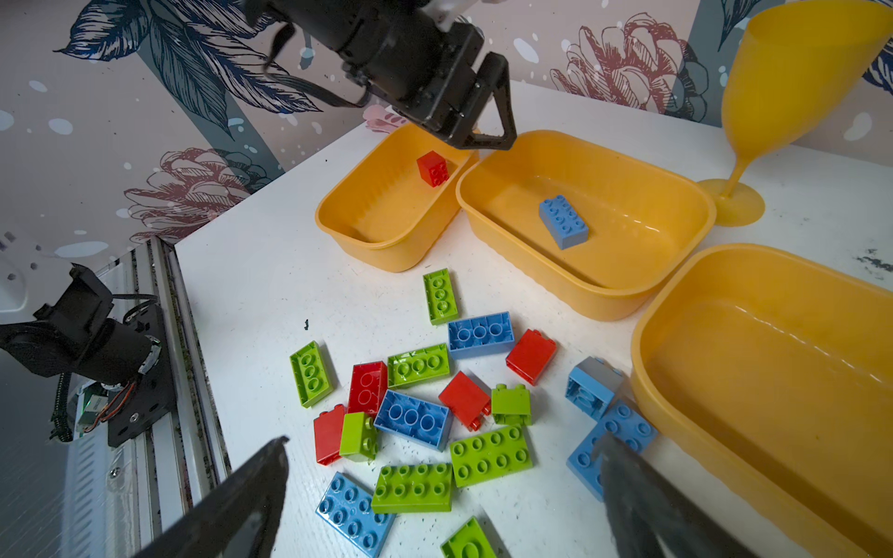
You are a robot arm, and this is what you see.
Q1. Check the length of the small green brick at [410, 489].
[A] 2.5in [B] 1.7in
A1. [A] 2.5in

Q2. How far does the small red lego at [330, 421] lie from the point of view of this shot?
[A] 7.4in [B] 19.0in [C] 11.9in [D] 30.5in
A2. [C] 11.9in

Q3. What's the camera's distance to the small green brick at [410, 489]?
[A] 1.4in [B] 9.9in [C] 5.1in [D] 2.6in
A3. [B] 9.9in

